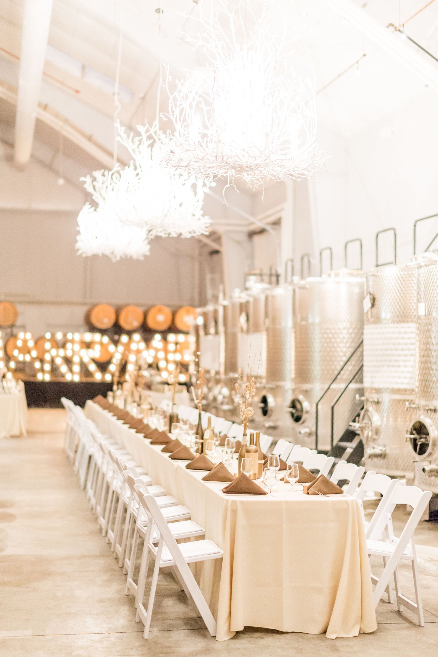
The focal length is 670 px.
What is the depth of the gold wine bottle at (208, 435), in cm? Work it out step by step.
Edge pixels: (210, 416), (207, 453)
True span ≈ 30.1 cm
Apparent span = √((210 - 207)² + (453 - 416)²) = 37 px
Depth = focal length · true span / apparent span = 670 · 30.1 / 37 = 545.1 cm
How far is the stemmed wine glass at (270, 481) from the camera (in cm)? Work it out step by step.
Edge pixels: (270, 467), (269, 493)
True span ≈ 15.0 cm
Apparent span = √((270 - 269)² + (493 - 467)²) = 26 px
Depth = focal length · true span / apparent span = 670 · 15.0 / 26 = 386.5 cm
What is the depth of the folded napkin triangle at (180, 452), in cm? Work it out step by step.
Edge pixels: (169, 454), (195, 455)
True span ≈ 19.3 cm
Apparent span = √((195 - 169)² + (455 - 454)²) = 26 px
Depth = focal length · true span / apparent span = 670 · 19.3 / 26 = 497.3 cm
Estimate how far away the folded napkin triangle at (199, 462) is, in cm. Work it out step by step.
Edge pixels: (185, 465), (214, 465)
True span ≈ 19.4 cm
Apparent span = 214 - 185 = 29 px
Depth = focal length · true span / apparent span = 670 · 19.4 / 29 = 448.2 cm
